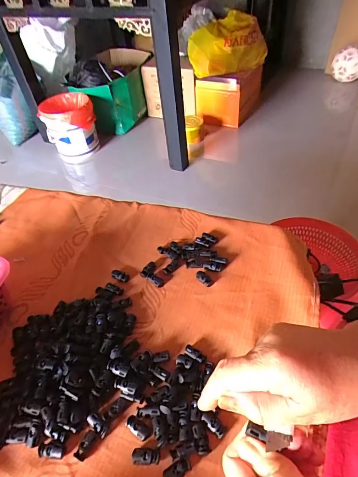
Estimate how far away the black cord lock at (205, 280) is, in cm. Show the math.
Endpoints: (196, 272), (212, 285)
Real span: about 2.9 cm
Apparent span = sqrt((212 - 196)^2 + (285 - 272)^2) = 21 px
Focal length: about 310 px
Depth = focal length * real span / apparent span = 310 * 2.9 / 21 = 42.8 cm
